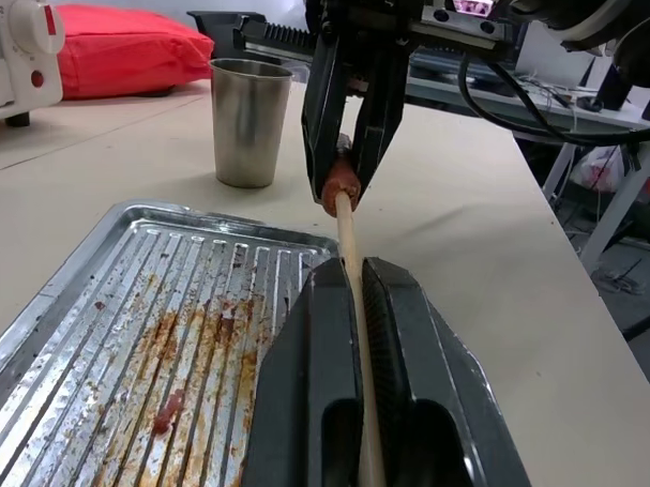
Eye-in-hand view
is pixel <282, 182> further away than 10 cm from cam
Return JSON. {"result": true}
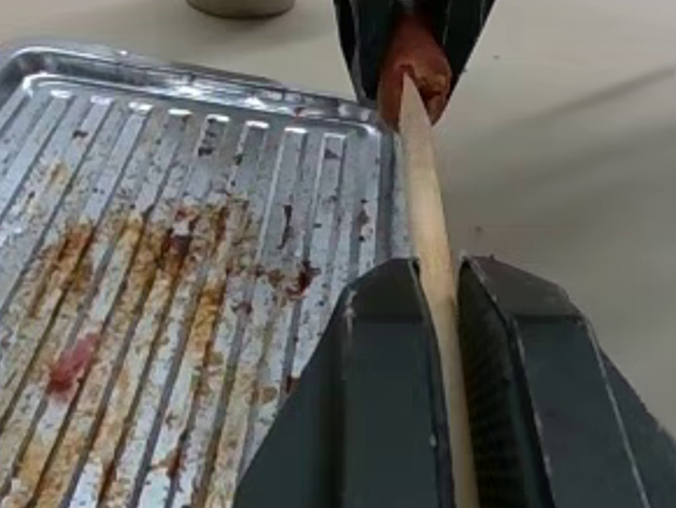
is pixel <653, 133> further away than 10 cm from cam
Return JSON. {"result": true}
